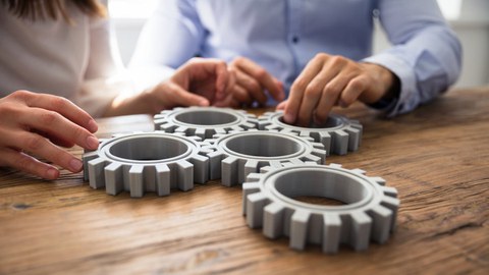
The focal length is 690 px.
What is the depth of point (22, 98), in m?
0.711
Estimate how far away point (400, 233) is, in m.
0.580
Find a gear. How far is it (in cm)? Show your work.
Position in the image: (320, 218)
Opposite edges: (245, 198), (395, 214)
Span in the image = sqrt((395 - 245)**2 + (214 - 198)**2) = 151 px
Physical span ~ 12.5 cm
Depth = focal length * physical span / span in the image = 690 * 12.5 / 151 = 57.1 cm
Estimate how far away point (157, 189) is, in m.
0.642
